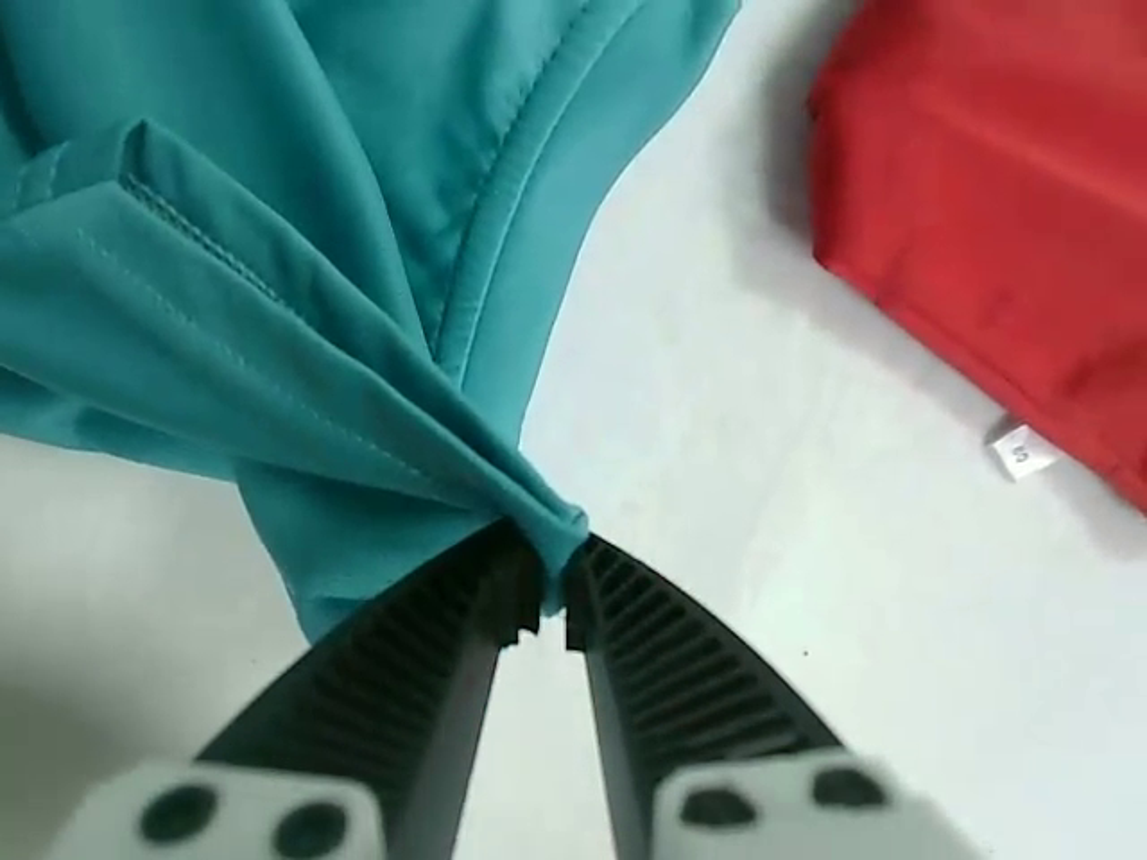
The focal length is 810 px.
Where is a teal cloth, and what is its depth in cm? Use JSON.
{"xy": [388, 187], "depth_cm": 16.6}
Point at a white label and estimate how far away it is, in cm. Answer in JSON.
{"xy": [1022, 448], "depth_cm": 20.5}
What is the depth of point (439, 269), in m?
0.170
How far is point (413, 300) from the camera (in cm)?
16.7
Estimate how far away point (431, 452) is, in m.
0.138
